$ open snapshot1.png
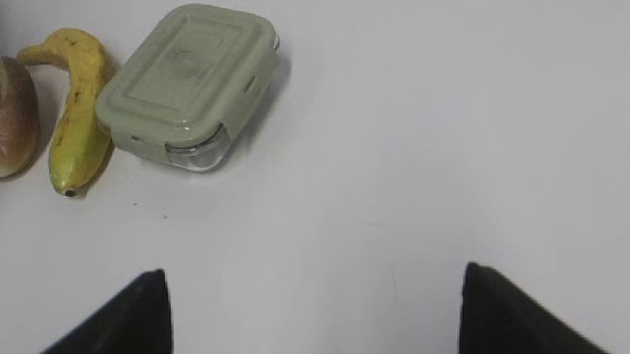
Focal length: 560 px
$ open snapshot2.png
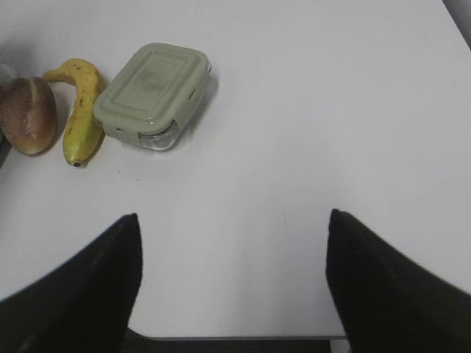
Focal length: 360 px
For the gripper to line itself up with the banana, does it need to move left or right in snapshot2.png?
left
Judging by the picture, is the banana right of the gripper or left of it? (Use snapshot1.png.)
left
